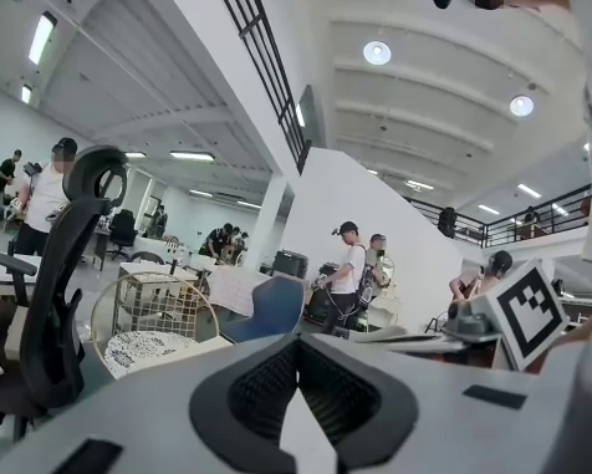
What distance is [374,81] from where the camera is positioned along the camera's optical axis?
406.3 centimetres

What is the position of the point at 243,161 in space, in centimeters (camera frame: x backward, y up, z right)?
(-373.7, 160.1, -110.9)

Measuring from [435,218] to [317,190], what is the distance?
4348mm

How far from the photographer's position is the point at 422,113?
4415 mm

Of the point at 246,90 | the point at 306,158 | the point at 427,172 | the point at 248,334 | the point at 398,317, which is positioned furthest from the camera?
the point at 427,172

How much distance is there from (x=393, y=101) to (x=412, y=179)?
3458 millimetres

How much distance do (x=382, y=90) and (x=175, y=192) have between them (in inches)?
266.36

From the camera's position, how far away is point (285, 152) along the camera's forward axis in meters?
3.070

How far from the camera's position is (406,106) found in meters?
4.431

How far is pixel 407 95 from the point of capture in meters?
4.072

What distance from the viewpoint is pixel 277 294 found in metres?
1.373

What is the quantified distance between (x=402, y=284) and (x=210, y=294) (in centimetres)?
332.3

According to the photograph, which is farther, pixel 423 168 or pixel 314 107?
pixel 423 168

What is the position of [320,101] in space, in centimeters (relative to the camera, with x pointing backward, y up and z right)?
(-411.3, 339.7, 60.0)

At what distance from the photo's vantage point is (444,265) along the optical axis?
3.214 m

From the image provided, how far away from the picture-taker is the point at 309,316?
311.5 centimetres

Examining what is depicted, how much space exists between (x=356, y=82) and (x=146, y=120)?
519.2cm

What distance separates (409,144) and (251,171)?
5490 mm

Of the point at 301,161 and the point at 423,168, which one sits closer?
the point at 301,161

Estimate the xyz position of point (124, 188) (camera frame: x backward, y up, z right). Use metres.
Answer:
(-0.452, 0.152, -0.524)

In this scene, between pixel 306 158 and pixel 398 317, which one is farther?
pixel 306 158

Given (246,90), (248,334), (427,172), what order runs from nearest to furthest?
(248,334) < (246,90) < (427,172)

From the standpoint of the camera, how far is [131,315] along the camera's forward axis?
1.175 meters
